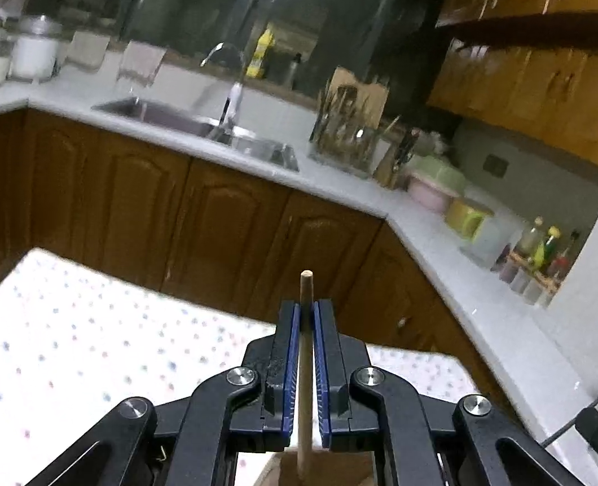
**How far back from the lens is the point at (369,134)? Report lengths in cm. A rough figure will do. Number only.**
145

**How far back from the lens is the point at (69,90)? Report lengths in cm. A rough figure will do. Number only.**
117

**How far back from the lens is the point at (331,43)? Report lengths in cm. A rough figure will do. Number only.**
159

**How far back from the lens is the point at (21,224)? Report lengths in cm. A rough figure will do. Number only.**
111

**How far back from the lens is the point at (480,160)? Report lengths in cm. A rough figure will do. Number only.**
157

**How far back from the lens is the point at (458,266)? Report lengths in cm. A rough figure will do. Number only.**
98

